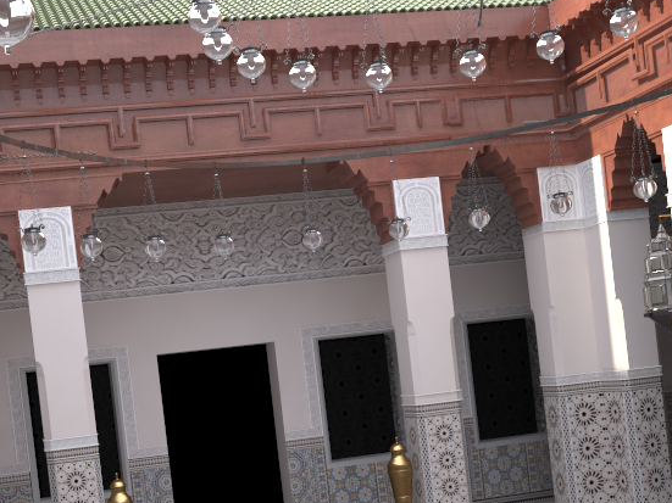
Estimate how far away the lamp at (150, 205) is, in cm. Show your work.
Edges: (148, 168), (157, 262)
Actual size ≈ 34.5 cm
Size in the image = √((157 - 148)² + (262 - 168)²) = 94 px
Focal length ≈ 1080 px
Depth = focal length · actual size / size in the image = 1080 · 34.5 / 94 = 396.4 cm
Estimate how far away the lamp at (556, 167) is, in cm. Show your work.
Edges: (554, 130), (554, 213)
Actual size ≈ 31.0 cm
Size in the image = 213 - 130 = 83 px
Depth = focal length · actual size / size in the image = 1080 · 31.0 / 83 = 403.4 cm
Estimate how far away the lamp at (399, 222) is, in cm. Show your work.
Edges: (392, 154), (393, 238)
Actual size ≈ 33.1 cm
Size in the image = √((393 - 392)² + (238 - 154)²) = 84 px
Depth = focal length · actual size / size in the image = 1080 · 33.1 / 84 = 425.6 cm
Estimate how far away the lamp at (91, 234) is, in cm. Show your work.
Edges: (84, 165), (84, 261)
Actual size ≈ 32.8 cm
Size in the image = 261 - 165 = 96 px
Depth = focal length · actual size / size in the image = 1080 · 32.8 / 96 = 369.0 cm
